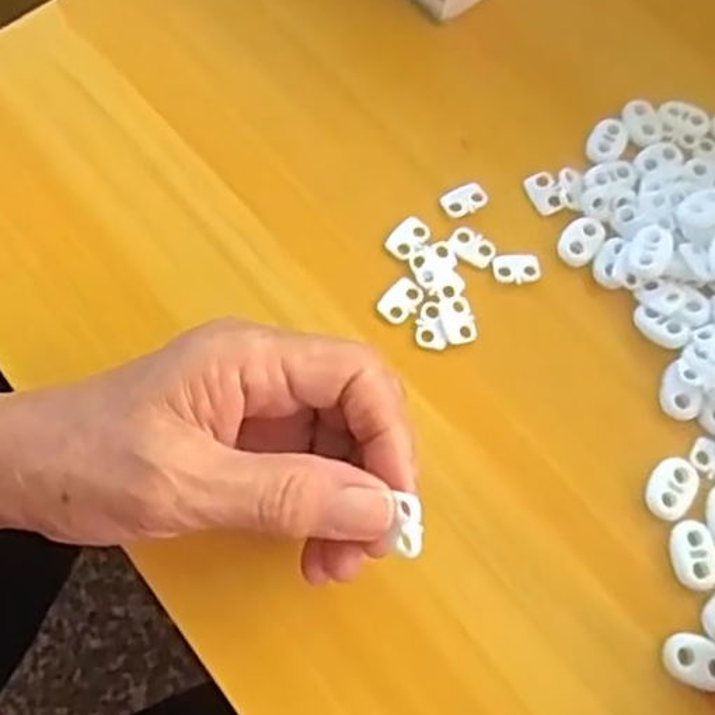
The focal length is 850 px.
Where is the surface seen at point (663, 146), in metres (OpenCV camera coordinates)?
(0.130, -0.090, 0.355)

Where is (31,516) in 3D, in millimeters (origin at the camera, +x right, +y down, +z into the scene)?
(-97, 46, 257)

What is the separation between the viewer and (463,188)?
34.9 cm

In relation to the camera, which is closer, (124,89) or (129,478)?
(129,478)

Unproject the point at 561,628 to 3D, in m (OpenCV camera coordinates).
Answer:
(0.070, 0.091, 0.308)

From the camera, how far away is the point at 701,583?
1.001 feet

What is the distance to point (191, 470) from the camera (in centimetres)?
24.2

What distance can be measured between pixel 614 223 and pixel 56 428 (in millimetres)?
225

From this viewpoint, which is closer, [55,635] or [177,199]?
[177,199]

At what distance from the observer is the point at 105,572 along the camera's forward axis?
2.663 ft

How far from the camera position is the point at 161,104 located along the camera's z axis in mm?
356

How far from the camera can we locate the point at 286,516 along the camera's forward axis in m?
0.244

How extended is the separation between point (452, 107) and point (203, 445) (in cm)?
19.7

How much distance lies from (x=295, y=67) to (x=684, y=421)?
0.720ft

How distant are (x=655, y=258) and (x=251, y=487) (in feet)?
0.600

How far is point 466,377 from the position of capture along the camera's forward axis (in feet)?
1.072

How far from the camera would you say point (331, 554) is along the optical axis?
0.892 ft

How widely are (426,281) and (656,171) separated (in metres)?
0.108

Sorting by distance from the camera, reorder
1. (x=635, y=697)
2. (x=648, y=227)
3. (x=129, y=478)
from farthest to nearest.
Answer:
(x=648, y=227) > (x=635, y=697) > (x=129, y=478)

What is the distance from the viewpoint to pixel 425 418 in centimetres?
31.9

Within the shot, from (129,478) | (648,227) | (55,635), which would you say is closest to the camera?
(129,478)

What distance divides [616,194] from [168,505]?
0.715 feet
